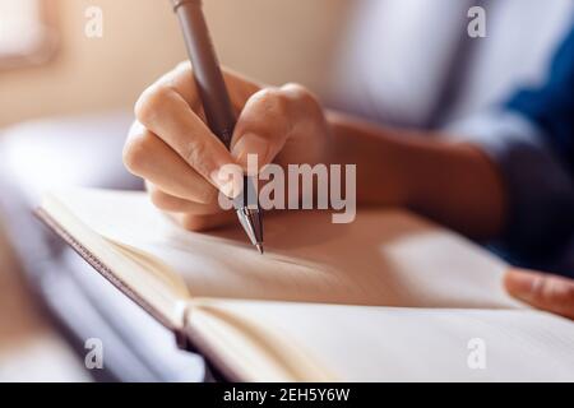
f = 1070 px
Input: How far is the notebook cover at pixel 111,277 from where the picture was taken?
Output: Maybe 51 centimeters.
